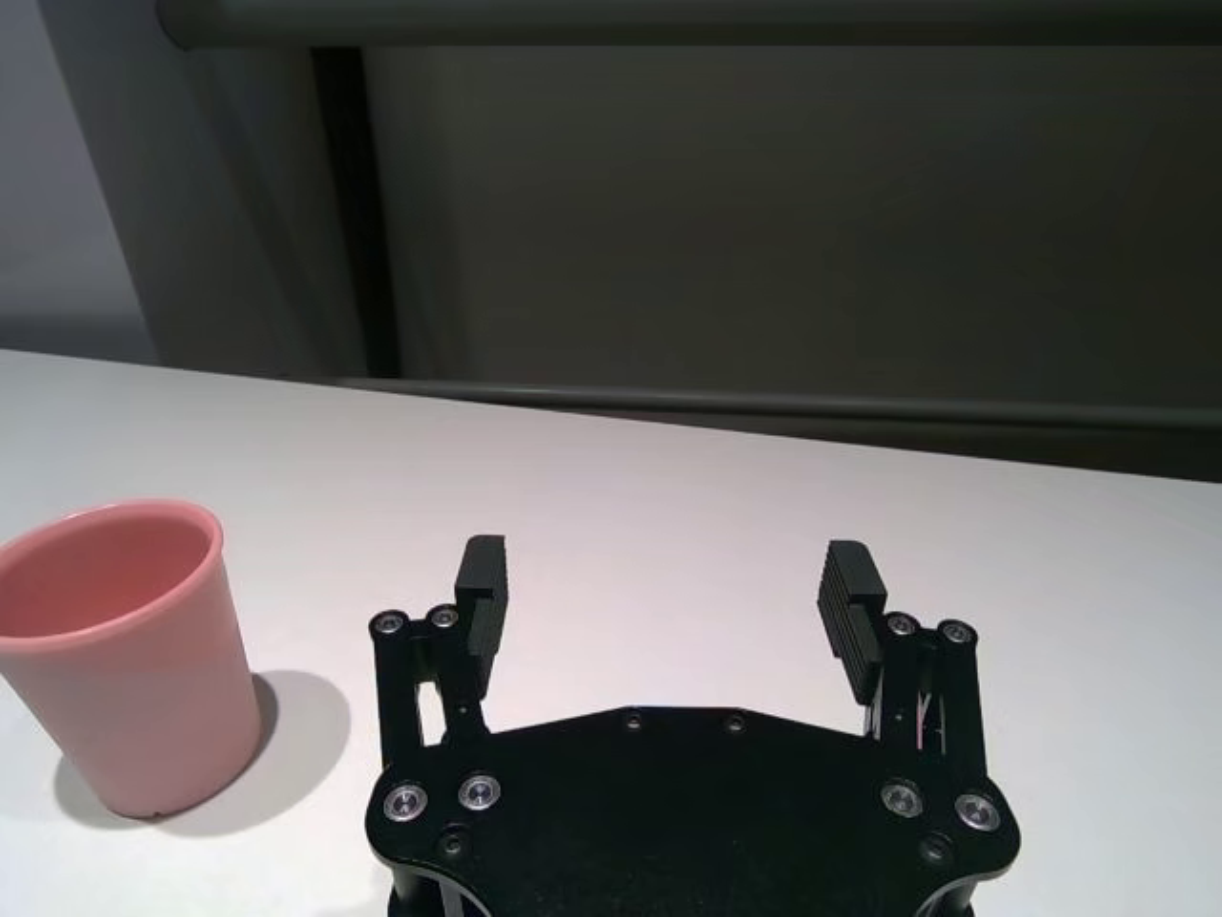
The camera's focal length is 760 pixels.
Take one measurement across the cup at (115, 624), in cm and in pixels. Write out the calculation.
Physical size ≈ 10.0 cm
Opposite edges: (92, 511), (156, 816)
Size in pixels = sqrt((156 - 92)^2 + (816 - 511)^2) = 312 px
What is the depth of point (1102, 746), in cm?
26.2
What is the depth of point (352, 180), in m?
0.924
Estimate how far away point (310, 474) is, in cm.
42.3
